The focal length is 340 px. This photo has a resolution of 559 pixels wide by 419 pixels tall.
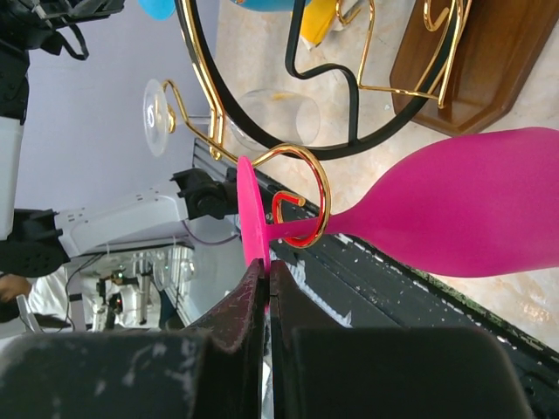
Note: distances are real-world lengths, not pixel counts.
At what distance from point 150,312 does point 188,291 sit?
2.049 feet

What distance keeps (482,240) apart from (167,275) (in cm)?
107.0

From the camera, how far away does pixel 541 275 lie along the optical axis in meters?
0.296

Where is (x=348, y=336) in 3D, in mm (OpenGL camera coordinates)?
(7, -12, -34)

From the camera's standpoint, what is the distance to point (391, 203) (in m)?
0.167

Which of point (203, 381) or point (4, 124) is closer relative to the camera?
point (203, 381)

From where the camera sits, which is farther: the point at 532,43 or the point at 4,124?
the point at 4,124

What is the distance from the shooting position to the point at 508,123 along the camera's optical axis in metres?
0.308

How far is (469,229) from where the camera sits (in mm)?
157

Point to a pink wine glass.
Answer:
(472,205)

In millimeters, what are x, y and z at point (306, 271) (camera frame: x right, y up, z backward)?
(44, -97, -560)

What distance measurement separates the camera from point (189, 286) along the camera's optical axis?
102.1 centimetres

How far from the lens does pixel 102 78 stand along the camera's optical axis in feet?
2.405

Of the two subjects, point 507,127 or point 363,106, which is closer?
point 507,127

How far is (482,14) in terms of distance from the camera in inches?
12.12

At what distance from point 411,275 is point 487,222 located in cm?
26.7

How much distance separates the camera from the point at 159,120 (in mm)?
297
